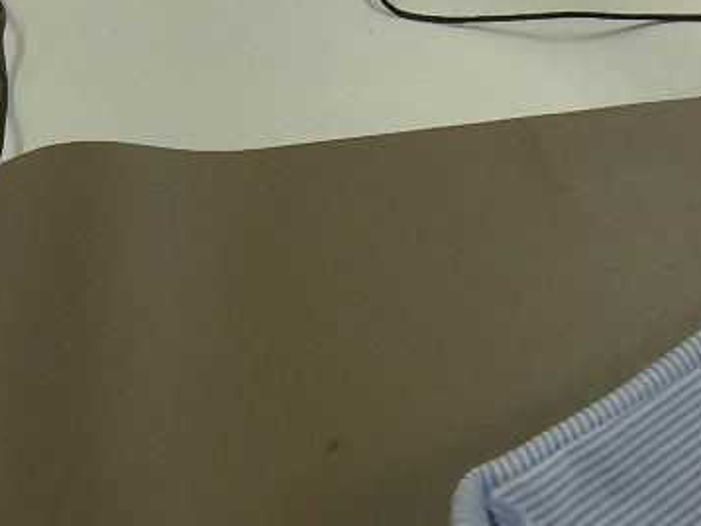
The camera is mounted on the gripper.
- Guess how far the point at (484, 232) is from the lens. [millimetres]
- Somewhere near 281 mm.
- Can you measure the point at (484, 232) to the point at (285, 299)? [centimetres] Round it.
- It comes to 6 cm.
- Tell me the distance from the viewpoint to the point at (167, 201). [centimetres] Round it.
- It's about 30 cm away.
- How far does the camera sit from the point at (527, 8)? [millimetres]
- Approximately 533 mm.
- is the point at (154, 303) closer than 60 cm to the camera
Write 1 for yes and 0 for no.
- 1
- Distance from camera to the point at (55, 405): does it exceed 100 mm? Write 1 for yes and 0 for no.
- 1
